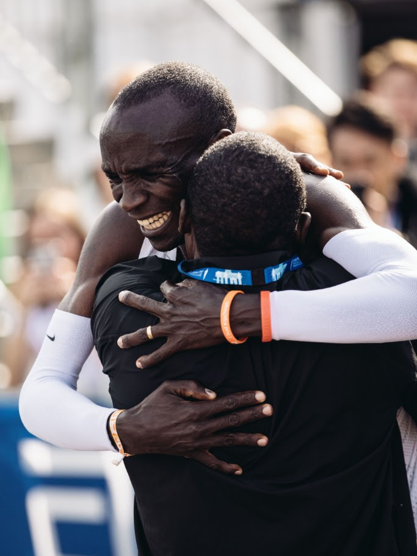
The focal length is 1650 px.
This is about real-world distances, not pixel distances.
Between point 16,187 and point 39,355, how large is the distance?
10452 millimetres

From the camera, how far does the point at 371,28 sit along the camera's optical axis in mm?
16719

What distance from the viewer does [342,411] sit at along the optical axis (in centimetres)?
370

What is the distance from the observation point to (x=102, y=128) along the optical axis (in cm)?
399

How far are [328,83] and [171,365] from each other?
43.2 feet

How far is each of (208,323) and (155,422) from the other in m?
0.28

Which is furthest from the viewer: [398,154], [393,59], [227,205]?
[393,59]

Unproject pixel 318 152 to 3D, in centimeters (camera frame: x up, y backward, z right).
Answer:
(67, -873, 58)

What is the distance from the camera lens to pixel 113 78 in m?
9.34

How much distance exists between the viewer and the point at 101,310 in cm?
391

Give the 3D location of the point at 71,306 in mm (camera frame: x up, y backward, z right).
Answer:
(-77, -4398, -365)

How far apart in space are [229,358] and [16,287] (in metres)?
8.29

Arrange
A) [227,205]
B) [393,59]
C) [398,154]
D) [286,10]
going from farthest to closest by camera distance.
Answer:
[286,10], [393,59], [398,154], [227,205]

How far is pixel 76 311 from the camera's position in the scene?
437 cm

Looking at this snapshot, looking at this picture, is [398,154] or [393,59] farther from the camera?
[393,59]

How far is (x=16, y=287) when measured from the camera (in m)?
11.9

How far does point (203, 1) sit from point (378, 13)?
2.08 metres

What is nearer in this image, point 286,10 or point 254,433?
point 254,433

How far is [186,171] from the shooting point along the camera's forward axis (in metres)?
4.07

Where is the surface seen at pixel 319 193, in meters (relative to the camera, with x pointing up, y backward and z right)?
(0.21, -4.04, 0.27)

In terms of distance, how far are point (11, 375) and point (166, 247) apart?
558 cm

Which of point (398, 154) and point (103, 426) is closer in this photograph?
point (103, 426)

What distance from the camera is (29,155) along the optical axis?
1518 cm
